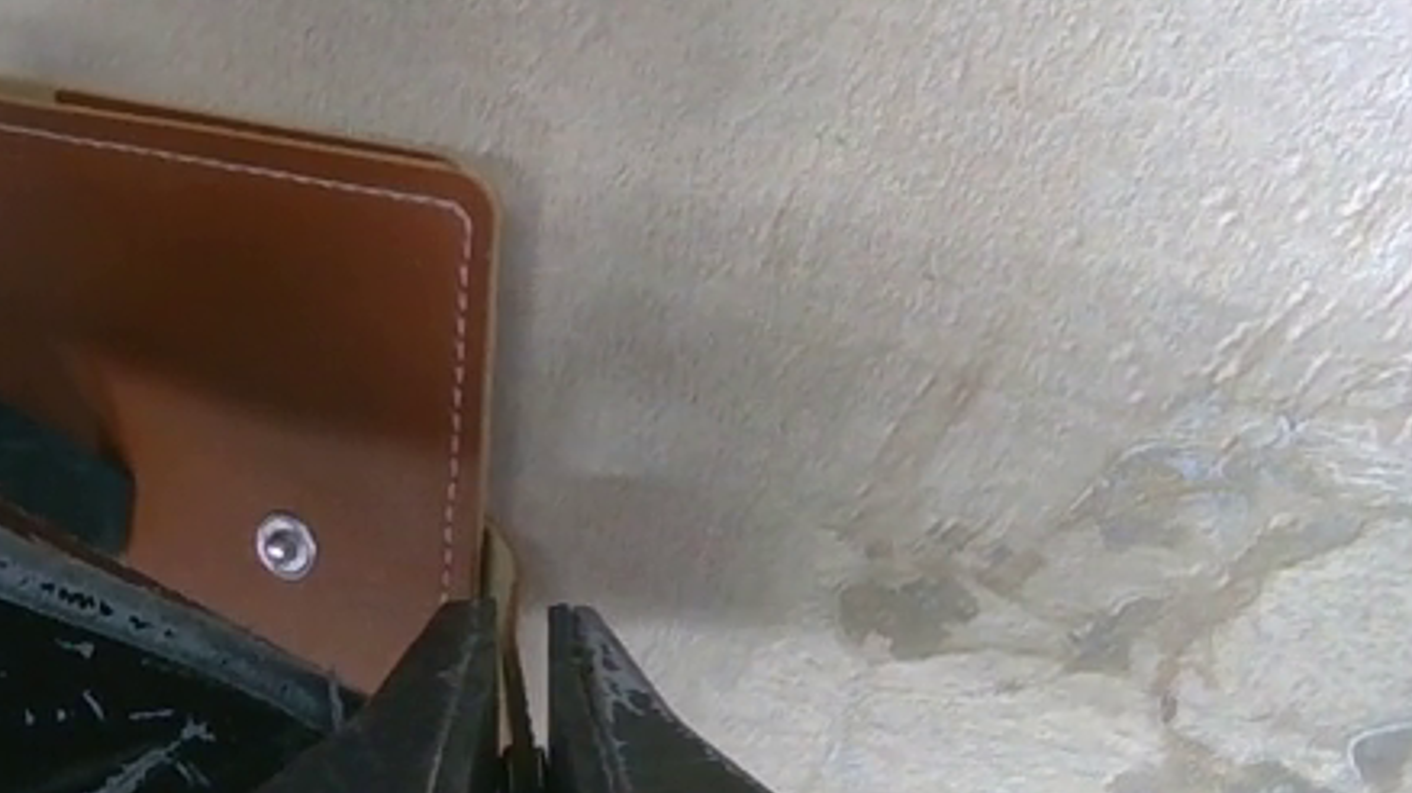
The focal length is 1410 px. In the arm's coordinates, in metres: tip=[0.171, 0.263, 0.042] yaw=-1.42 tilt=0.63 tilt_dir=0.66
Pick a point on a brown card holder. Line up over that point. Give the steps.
Brown card holder: at (214, 272)
Where the gripper would land: (609, 543)
Gap right in the image ≈ -0.048 m
Gap up in the image ≈ 0.035 m
Image right, in the arm's axes = (cos(yaw), sin(yaw)) = (cos(-1.42), sin(-1.42)) = (0.150, -0.989)
Image up, in the arm's axes = (-sin(yaw), cos(yaw)) = (0.989, 0.150)
Move = gap right × image right + gap up × image up = -0.048 × (0.150, -0.989) + 0.035 × (0.989, 0.150) = (0.027, 0.053) m
Target = tip + move = (0.171, 0.263) + (0.027, 0.053) = (0.198, 0.316) m
Distance to move = √(0.027² + 0.053²) = 0.059 m
Lined up before moving (within 0.02 m)? 0.059 ≥ 0.02, so no
